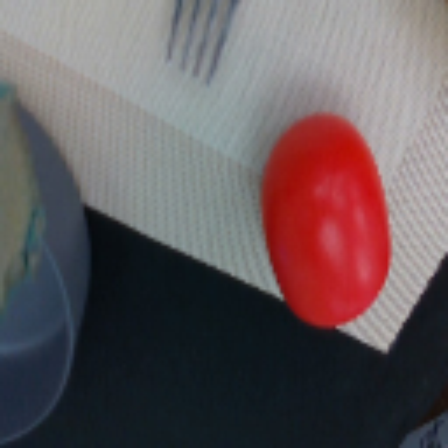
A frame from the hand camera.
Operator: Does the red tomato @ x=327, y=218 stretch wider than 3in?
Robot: no
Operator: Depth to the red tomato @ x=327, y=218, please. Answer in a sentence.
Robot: From the viewpoint of this photo, the red tomato @ x=327, y=218 is 6in away.
